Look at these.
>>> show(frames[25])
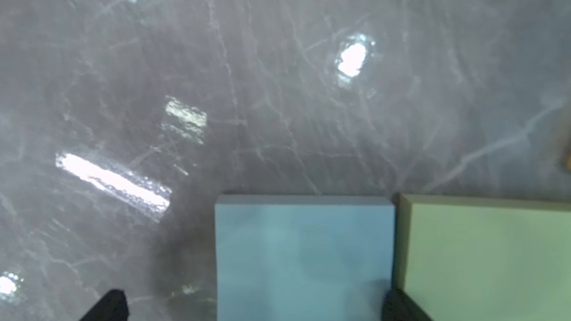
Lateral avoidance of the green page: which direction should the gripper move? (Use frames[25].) Left
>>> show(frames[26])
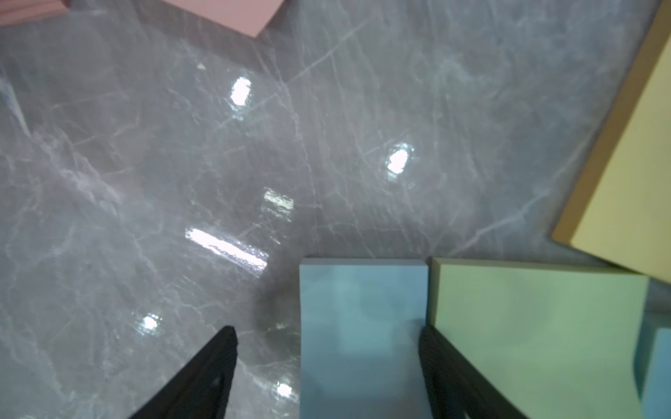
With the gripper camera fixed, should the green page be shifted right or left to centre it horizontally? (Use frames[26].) Left
